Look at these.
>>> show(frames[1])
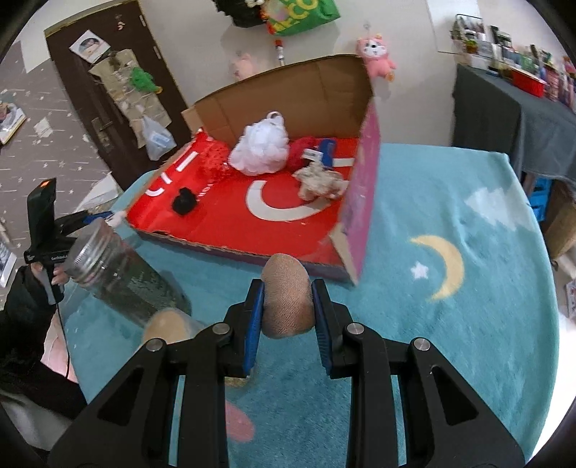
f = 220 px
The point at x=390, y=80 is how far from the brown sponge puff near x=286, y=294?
113.4 centimetres
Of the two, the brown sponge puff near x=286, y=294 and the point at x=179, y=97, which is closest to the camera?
The brown sponge puff near x=286, y=294, it seems.
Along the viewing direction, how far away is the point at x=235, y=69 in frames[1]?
Somewhere near 103.6 centimetres.
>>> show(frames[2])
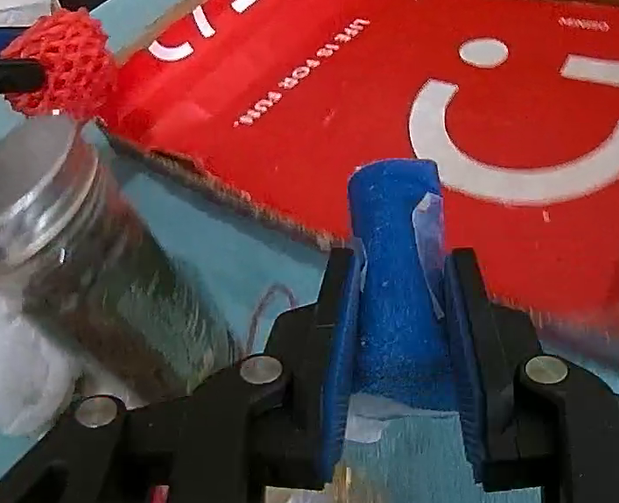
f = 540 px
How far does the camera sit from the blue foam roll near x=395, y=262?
Roughly 11.9 centimetres.
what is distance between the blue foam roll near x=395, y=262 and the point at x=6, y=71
It comes to 23.3 centimetres.
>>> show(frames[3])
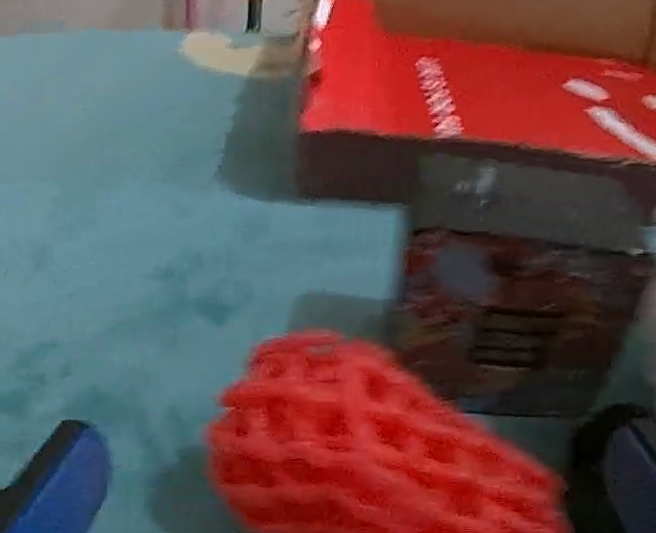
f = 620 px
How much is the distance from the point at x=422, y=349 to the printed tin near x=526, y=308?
Around 3.2 centimetres, point to point.
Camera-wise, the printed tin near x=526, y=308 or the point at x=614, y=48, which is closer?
I'd say the printed tin near x=526, y=308.
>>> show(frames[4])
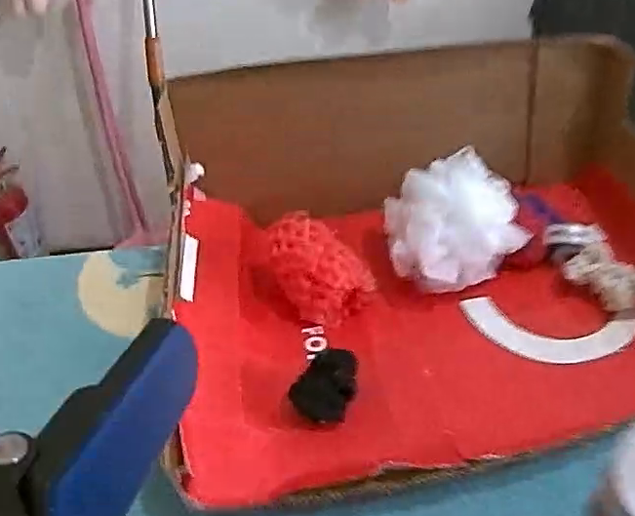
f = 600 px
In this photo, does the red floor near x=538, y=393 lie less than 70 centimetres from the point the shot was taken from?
yes
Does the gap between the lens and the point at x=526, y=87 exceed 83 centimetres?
no
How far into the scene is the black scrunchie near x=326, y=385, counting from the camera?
33.2 centimetres from the camera.
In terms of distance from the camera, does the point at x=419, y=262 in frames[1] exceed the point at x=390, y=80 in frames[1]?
no
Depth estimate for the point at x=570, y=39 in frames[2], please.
About 29.6 centimetres.
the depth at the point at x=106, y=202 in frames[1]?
The depth is 100.5 centimetres.
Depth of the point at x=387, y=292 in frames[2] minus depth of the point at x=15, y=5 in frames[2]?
Approximately -99.3 centimetres.
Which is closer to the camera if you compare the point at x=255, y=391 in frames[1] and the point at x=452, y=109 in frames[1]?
The point at x=255, y=391 in frames[1] is closer to the camera.
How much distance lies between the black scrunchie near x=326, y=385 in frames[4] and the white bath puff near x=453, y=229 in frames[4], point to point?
Looks like 13.3 centimetres.
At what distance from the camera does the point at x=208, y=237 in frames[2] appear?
Maybe 29.5 centimetres.
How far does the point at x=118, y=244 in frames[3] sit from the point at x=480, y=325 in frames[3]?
That's roughly 15.2 centimetres.
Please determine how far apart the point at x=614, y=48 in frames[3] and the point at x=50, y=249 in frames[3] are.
45.9 centimetres
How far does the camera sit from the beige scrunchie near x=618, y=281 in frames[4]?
It's about 36.8 centimetres away.
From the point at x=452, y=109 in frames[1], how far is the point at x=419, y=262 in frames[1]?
Roughly 117.3 centimetres in a straight line.
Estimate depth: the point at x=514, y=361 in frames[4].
Roughly 36.0 centimetres from the viewpoint.
